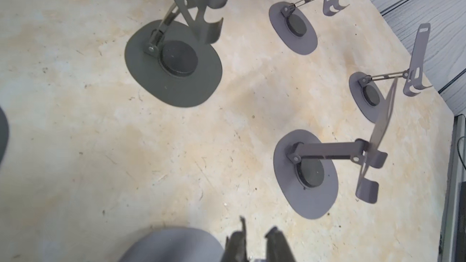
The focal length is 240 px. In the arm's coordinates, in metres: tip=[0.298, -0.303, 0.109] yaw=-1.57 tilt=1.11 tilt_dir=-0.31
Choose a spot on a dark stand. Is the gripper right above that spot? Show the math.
Dark stand: at (294, 29)
Spot straight below the gripper: (177, 249)
Error right in the image ≈ 0.121 m
Error up in the image ≈ 0.250 m
Image right, in the arm's axes = (cos(yaw), sin(yaw)) = (cos(-1.57), sin(-1.57)) = (0.001, -1.000)
Image up, in the arm's axes = (-sin(yaw), cos(yaw)) = (1.000, 0.001)
Move = error right × image right + error up × image up = 0.121 × (0.001, -1.000) + 0.250 × (1.000, 0.001) = (0.250, -0.121) m
Goal = tip + move = (0.298, -0.303) + (0.250, -0.121) = (0.548, -0.424) m
Distance to move = √(0.250² + (-0.121)²) = 0.278 m
Lined up (within 0.02 m)? 0.278 ≥ 0.02, so no
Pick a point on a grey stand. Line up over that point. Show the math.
Grey stand: at (166, 55)
Spot straight below the gripper: (177, 249)
Error right in the image ≈ -0.034 m
Error up in the image ≈ 0.137 m
Image right, in the arm's axes = (cos(yaw), sin(yaw)) = (cos(-1.57), sin(-1.57)) = (0.001, -1.000)
Image up, in the arm's axes = (-sin(yaw), cos(yaw)) = (1.000, 0.001)
Move = error right × image right + error up × image up = -0.034 × (0.001, -1.000) + 0.137 × (1.000, 0.001) = (0.137, 0.034) m
Goal = tip + move = (0.298, -0.303) + (0.137, 0.034) = (0.435, -0.269) m
Distance to move = √(0.137² + 0.034²) = 0.141 m
Lined up before the move (within 0.02 m)? 0.141 ≥ 0.02, so no
